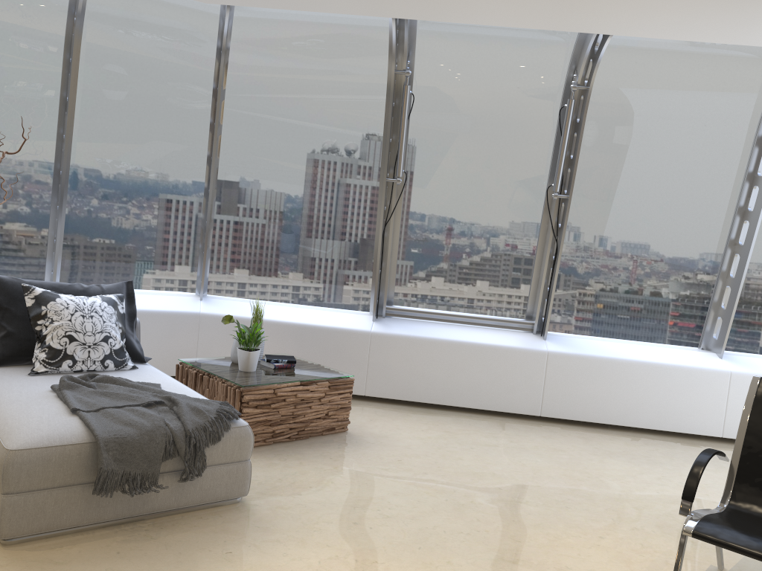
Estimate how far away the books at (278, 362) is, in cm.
492.2
